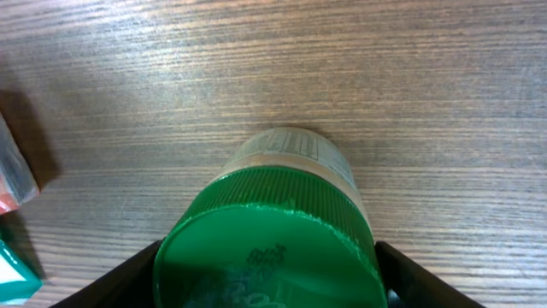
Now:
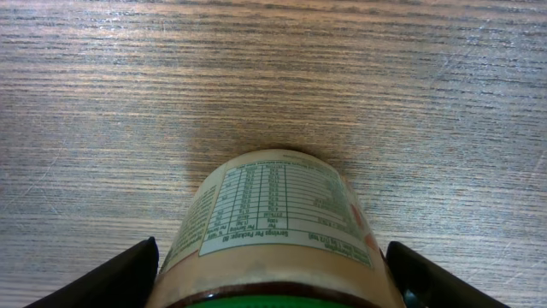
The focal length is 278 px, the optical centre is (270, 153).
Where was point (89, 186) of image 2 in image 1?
[166, 140]
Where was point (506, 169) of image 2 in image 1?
[492, 99]
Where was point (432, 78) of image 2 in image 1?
[410, 28]
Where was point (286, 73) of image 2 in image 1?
[301, 38]
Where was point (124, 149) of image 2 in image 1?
[191, 108]
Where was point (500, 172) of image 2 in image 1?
[488, 102]
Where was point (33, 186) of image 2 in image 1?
[129, 144]
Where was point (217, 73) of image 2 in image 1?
[254, 44]
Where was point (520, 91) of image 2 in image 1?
[485, 30]
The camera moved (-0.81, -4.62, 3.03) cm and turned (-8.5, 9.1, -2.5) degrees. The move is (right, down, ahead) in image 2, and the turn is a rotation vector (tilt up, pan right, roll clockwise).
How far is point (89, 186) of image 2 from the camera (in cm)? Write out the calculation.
Match in image 1: (166, 140)
Lens distortion: small
Without the rotation = (166, 140) rotated by (8.5, -9.1, 2.5) degrees = (111, 89)
Parallax in y = 89 − 186 = -97 px
Pixels from centre = 89 − 153 = -64 px
Depth = (focal length × move down − pixels from centre × move ahead) / parallax = (278 × (-4.62) − (-64) × 3.03) / (-97) = (-1284.36 − (-193.92)) / (-97) = -1090.44 / (-97) = 11.2 cm
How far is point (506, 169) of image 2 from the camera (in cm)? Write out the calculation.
Match in image 1: (492, 99)
Lens distortion: small
Without the rotation = (492, 99) rotated by (8.5, -9.1, 2.5) degrees = (436, 71)
Parallax in y = 71 − 169 = -98 px
Pixels from centre = 71 − 153 = -82 px
Depth = (focal length × move down − pixels from centre × move ahead) / parallax = (278 × (-4.62) − (-82) × 3.03) / (-98) = (-1284.36 − (-248.46)) / (-98) = -1035.9 / (-98) = 10.6 cm
